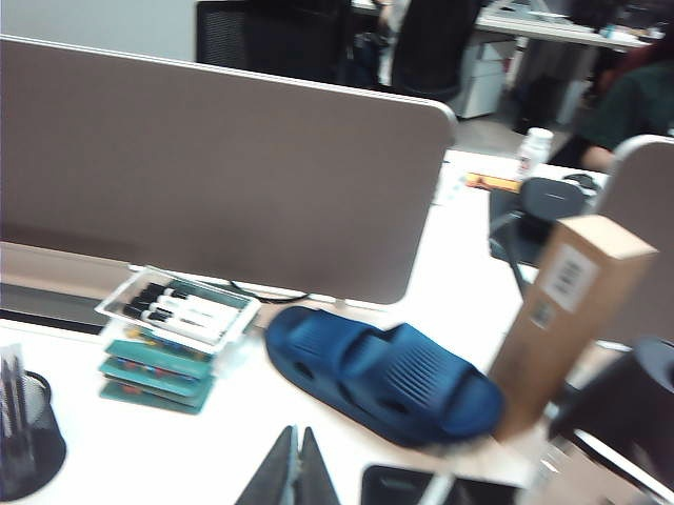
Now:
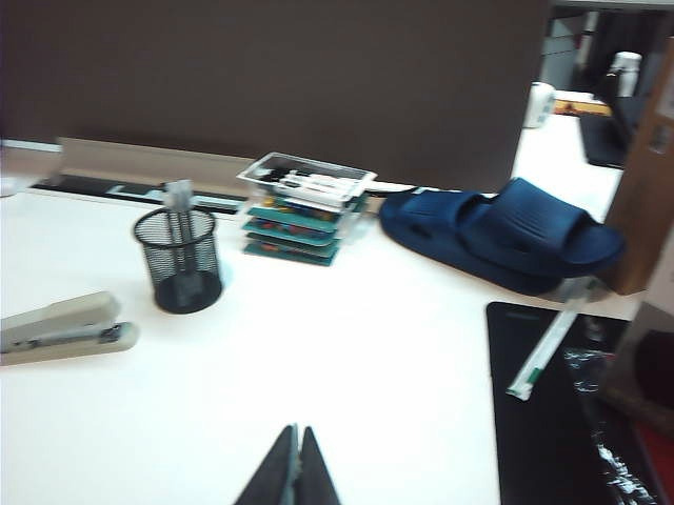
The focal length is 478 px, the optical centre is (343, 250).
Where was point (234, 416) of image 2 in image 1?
out of view
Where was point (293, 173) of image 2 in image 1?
[168, 293]
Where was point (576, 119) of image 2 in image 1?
[486, 195]
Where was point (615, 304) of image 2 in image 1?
[493, 460]
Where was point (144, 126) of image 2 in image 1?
[2, 214]
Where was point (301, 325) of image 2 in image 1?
out of view
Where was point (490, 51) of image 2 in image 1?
[382, 177]
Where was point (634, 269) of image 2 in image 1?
[515, 425]
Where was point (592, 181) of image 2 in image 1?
[491, 281]
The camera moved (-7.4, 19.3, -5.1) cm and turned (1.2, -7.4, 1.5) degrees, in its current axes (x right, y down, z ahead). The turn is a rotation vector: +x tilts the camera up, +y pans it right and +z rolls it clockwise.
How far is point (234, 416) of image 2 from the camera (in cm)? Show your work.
Match in image 1: out of view, so can't triangulate
Estimated depth ~ 44.7 cm
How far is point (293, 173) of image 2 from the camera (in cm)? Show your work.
Match in image 1: (168, 293)
Lens distortion: small
With the camera's turn undone = (168, 293) rotated by (-1.2, 7.4, -1.5) degrees = (236, 305)
Disparity in y = 305 - 173 = 132 px
Pixels from centre = 305 - 250 = 55 px
Depth = (focal length * move down - pixels from centre * move ahead) / disparity = (478 * 19.3 - 55 * (-5.1)) / 132 = (9225.4 - (-280.5)) / 132 = 9505.9 / 132 = 72.0 cm
